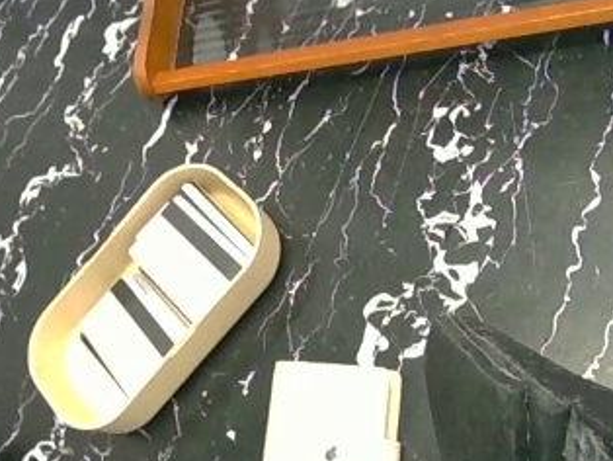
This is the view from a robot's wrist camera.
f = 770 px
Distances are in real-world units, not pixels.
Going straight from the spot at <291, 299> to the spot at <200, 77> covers 183 millimetres.
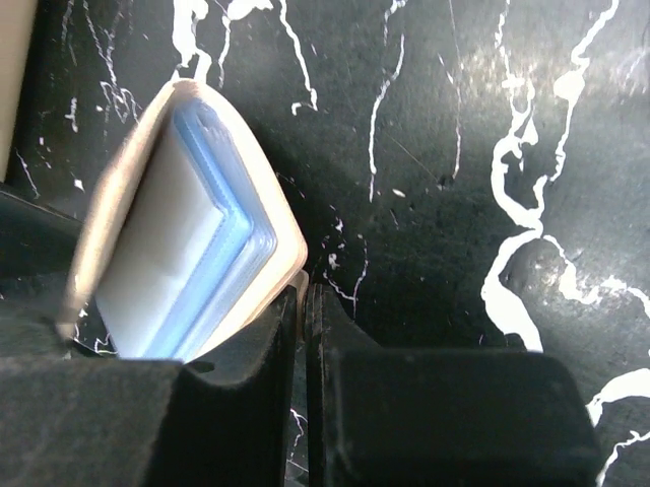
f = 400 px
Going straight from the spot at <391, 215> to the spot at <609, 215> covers 65 millimetres.
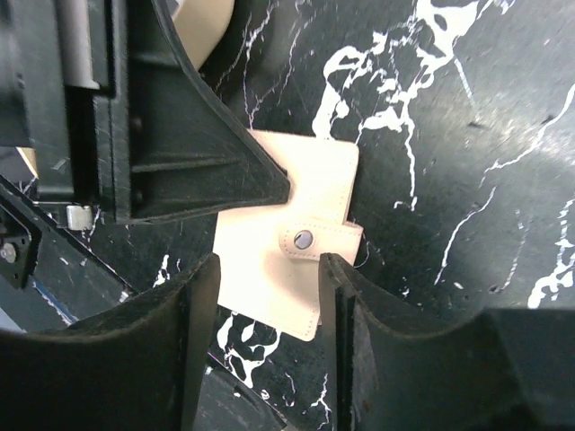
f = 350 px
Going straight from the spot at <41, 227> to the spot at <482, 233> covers 358 millimetres.
